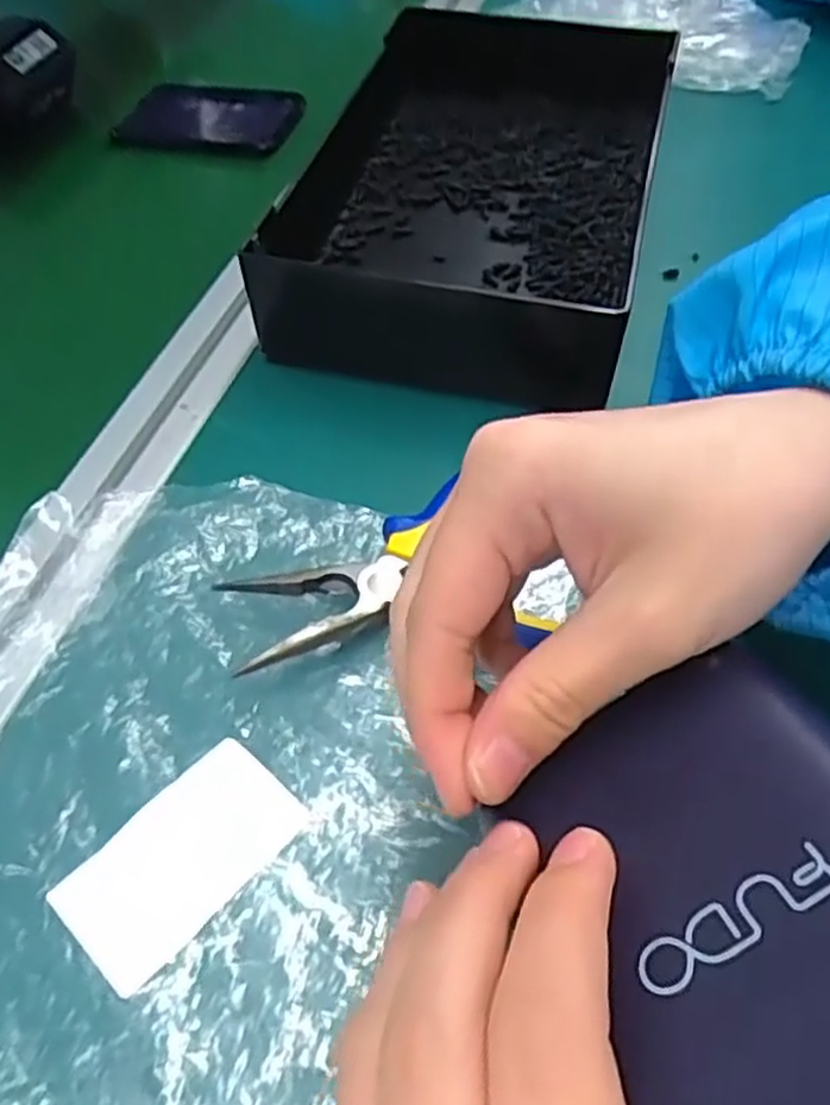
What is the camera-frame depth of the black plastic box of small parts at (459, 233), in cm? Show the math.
Edges: (487, 16), (417, 388)
Real size parallel to the image plane ≈ 19.5 cm
Size in the image = √((487 - 417)² + (388 - 16)²) = 379 px
Focal length ≈ 820 px
Depth = focal length · real size / size in the image = 820 · 19.5 / 379 = 42.2 cm
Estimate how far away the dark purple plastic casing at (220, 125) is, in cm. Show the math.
Edges: (128, 114), (297, 125)
Real size parallel to the image plane ≈ 11.3 cm
Size in the image = √((297 - 128)² + (125 - 114)²) = 169 px
Depth = focal length · real size / size in the image = 820 · 11.3 / 169 = 54.8 cm
